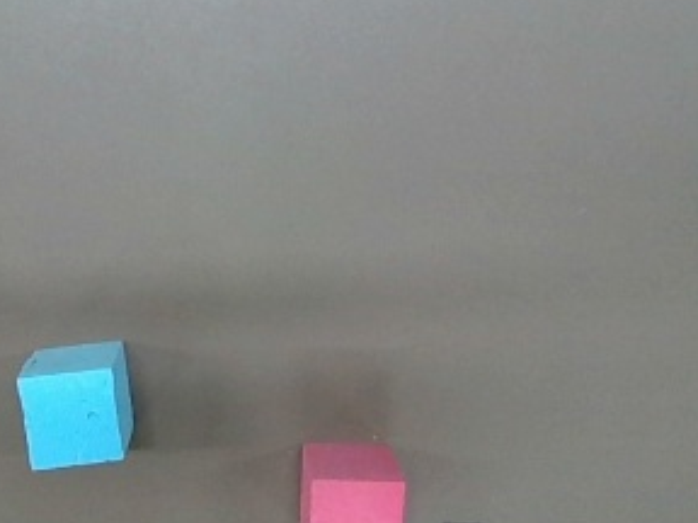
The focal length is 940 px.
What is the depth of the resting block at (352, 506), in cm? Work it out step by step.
Actual span: about 6.3 cm
Opposite edges: (301, 506), (403, 506)
Span in pixels = 403 - 301 = 102 px
Depth = focal length * actual span / span in pixels = 940 * 6.3 / 102 = 58.1 cm
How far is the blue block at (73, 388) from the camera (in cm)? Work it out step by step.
Actual span: about 7.4 cm
Opposite edges: (68, 346), (83, 464)
Span in pixels = sqrt((83 - 68)^2 + (464 - 346)^2) = 119 px
Depth = focal length * actual span / span in pixels = 940 * 7.4 / 119 = 58.5 cm
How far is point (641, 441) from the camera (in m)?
0.642
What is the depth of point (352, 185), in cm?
61.5
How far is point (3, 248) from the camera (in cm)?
61.6
